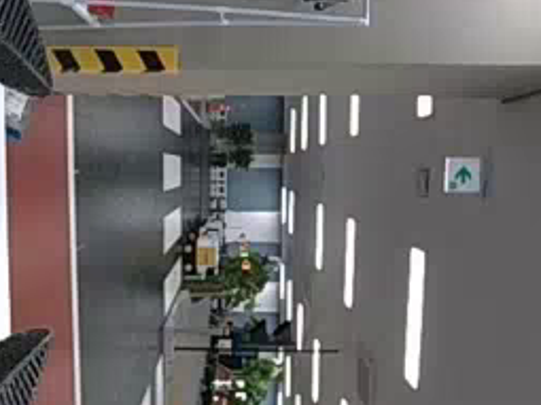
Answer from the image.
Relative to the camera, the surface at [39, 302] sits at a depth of 2.41 m.
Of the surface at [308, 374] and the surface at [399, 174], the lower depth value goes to the surface at [399, 174].
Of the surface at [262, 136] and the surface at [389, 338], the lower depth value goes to the surface at [389, 338].
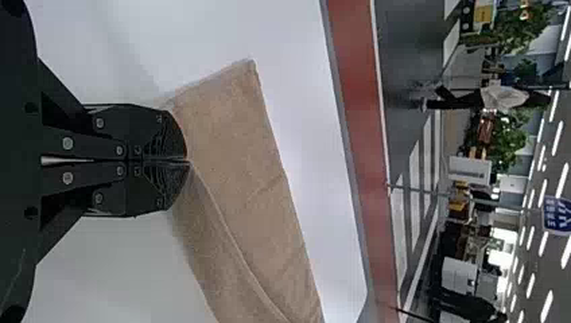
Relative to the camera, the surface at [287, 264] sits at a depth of 0.57 m.
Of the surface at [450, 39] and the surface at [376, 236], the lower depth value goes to the surface at [376, 236].
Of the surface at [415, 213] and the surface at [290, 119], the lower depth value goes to the surface at [290, 119].
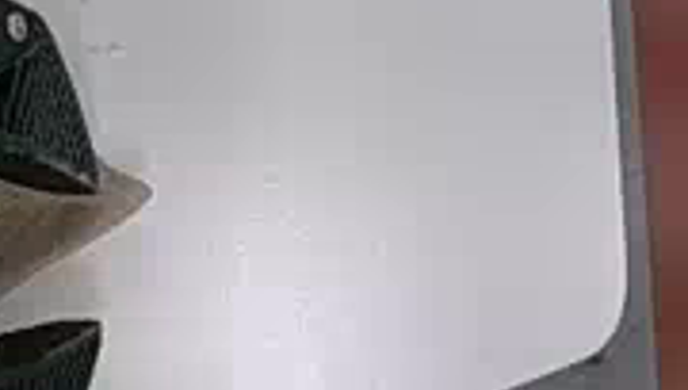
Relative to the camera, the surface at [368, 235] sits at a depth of 0.30 m.
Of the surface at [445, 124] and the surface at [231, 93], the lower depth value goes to the surface at [231, 93].
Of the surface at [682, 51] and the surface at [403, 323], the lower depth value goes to the surface at [403, 323].
